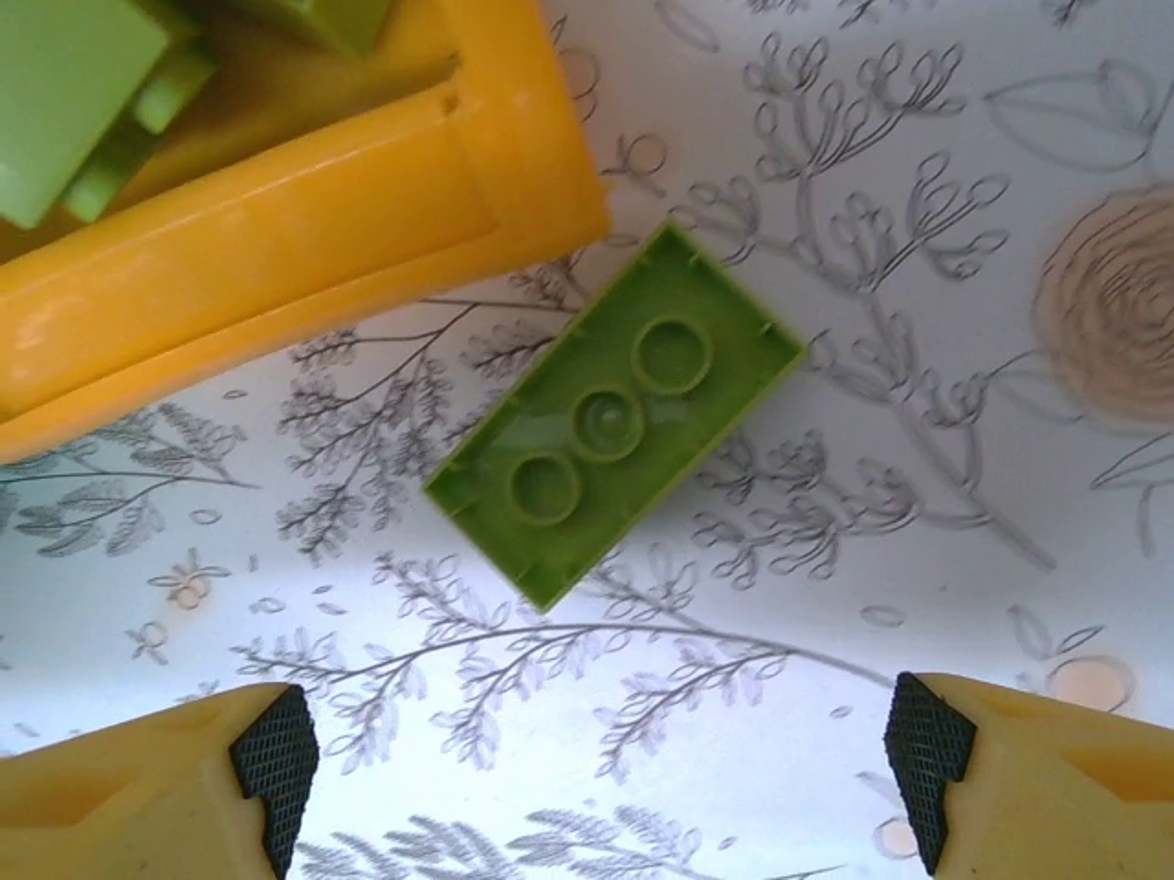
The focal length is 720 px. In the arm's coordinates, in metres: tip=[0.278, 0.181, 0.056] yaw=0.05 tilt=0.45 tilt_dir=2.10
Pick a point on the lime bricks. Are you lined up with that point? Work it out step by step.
Lime bricks: at (74, 94)
Going straight down, the gripper lands at: (647, 617)
Offset right in the picture ~ -0.061 m
Offset up in the picture ~ 0.079 m
Picture right, in the arm's axes = (cos(yaw), sin(yaw)) = (cos(0.05), sin(0.05)) = (0.999, 0.050)
Picture up, in the arm's axes = (-sin(yaw), cos(yaw)) = (-0.050, 0.999)
Move = offset right * picture right + offset up * picture up = -0.061 * (0.999, 0.050) + 0.079 * (-0.050, 0.999) = (-0.065, 0.076) m
New position = tip + move = (0.278, 0.181) + (-0.065, 0.076) = (0.213, 0.257) m
Distance to move = sqrt((-0.065)**2 + 0.076**2) = 0.100 m
Lined up (within 0.02 m)? 0.100 >= 0.02, so no
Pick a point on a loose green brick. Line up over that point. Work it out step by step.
Loose green brick: at (615, 413)
Going straight down, the gripper lands at: (647, 617)
Offset right in the picture ~ -0.004 m
Offset up in the picture ~ 0.039 m
Picture right, in the arm's axes = (cos(yaw), sin(yaw)) = (cos(0.05), sin(0.05)) = (0.999, 0.050)
Picture up, in the arm's axes = (-sin(yaw), cos(yaw)) = (-0.050, 0.999)
Move = offset right * picture right + offset up * picture up = -0.004 * (0.999, 0.050) + 0.039 * (-0.050, 0.999) = (-0.006, 0.039) m
New position = tip + move = (0.278, 0.181) + (-0.006, 0.039) = (0.272, 0.220) m
Distance to move = sqrt((-0.006)**2 + 0.039**2) = 0.039 m
Lined up to begin with (within 0.02 m)? 0.039 >= 0.02, so no
